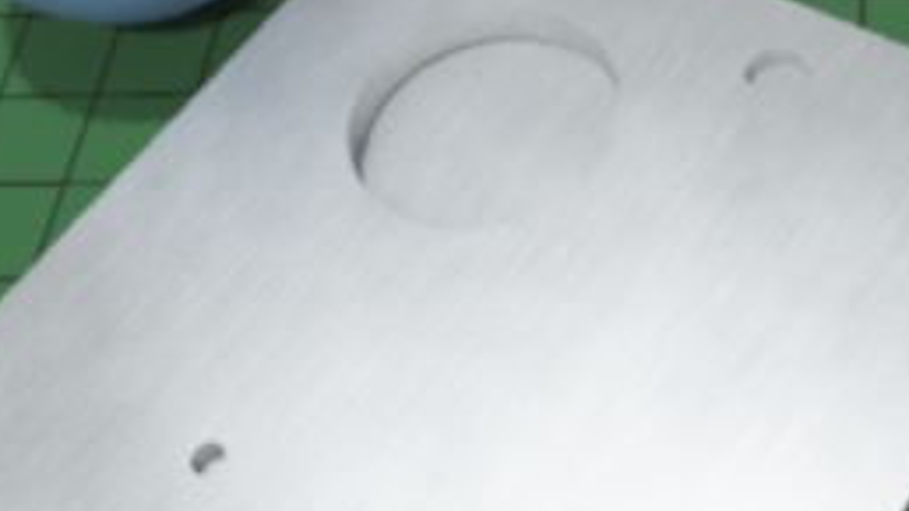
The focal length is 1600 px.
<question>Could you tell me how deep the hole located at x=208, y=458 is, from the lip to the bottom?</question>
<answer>0.004 m.</answer>
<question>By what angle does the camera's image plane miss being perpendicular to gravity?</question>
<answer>36°.</answer>
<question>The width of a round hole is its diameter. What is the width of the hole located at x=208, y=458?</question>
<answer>0.005 m.</answer>
